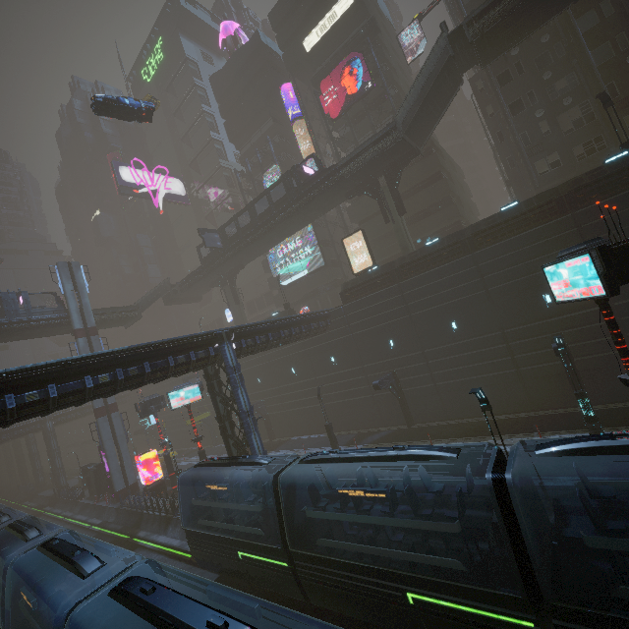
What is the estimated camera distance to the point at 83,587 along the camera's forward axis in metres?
11.9

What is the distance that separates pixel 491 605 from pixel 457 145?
84986 millimetres

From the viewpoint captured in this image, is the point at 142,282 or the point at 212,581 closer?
the point at 212,581

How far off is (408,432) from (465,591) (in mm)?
18146

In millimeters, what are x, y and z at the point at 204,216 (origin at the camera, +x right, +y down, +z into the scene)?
(-22714, -20269, 65188)

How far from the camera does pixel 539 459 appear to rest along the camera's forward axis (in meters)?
16.2

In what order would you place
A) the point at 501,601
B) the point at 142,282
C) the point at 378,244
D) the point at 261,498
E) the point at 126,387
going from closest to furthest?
the point at 501,601, the point at 261,498, the point at 126,387, the point at 378,244, the point at 142,282

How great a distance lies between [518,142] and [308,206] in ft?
66.2

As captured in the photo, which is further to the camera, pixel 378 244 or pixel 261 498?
pixel 378 244

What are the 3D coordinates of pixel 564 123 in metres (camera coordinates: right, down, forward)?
(22.06, -16.86, 27.73)

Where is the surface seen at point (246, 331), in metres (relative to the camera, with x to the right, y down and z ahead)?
(-4.84, 1.22, 22.30)

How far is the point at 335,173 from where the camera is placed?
2977 centimetres

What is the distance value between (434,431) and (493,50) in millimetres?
29567

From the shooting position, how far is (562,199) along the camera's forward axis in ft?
65.6

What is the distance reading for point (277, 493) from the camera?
1282 centimetres

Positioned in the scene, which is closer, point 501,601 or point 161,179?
point 501,601

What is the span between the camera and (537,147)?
2775 centimetres

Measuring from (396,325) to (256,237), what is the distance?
20.0 metres

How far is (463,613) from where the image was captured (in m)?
8.30

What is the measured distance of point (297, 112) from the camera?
169 ft

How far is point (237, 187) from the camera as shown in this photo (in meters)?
62.0

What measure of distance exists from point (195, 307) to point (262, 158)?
41412mm

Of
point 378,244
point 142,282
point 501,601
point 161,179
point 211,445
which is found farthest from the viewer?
point 142,282
